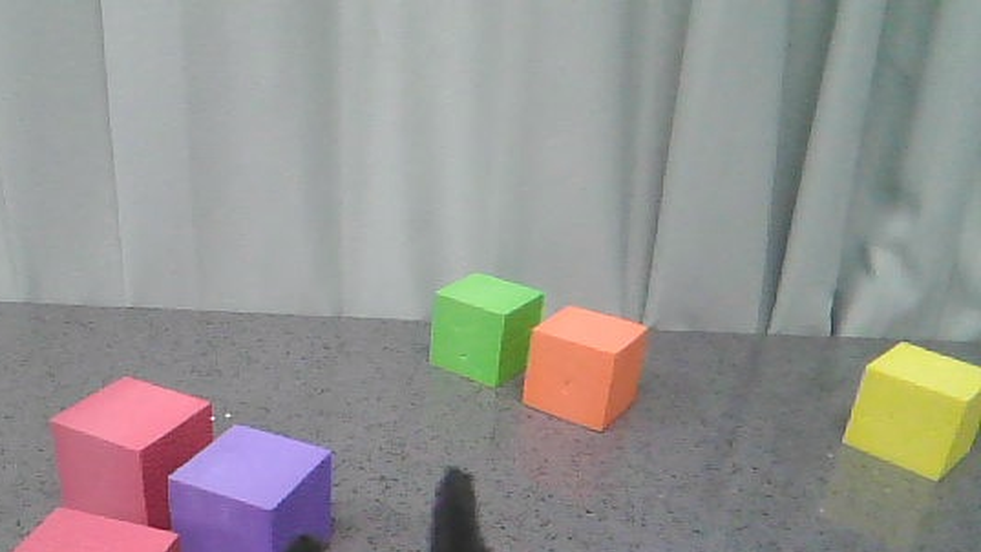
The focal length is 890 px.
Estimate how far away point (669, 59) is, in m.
0.69
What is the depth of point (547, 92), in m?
0.69
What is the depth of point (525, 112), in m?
0.70
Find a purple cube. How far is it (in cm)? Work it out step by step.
Position in the image: (253, 494)
Edge pixels: (170, 510), (329, 510)
Size in pixels = 329 - 170 = 159 px
Physical size ≈ 8.3 cm
Depth = focal length * physical size / size in pixels = 890 * 8.3 / 159 = 46.5 cm
